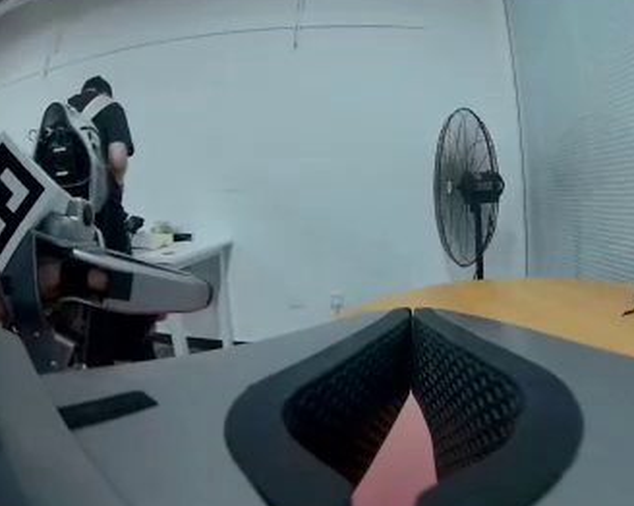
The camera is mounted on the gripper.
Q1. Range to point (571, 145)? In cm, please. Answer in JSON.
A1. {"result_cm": 80.2}

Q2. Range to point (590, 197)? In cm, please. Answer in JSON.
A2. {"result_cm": 75.5}

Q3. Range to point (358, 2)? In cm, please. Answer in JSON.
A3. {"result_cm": 140.3}

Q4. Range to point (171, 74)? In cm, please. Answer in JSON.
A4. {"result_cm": 172.9}

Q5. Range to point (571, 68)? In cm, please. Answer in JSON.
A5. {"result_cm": 67.9}

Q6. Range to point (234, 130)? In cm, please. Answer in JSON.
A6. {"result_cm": 170.6}

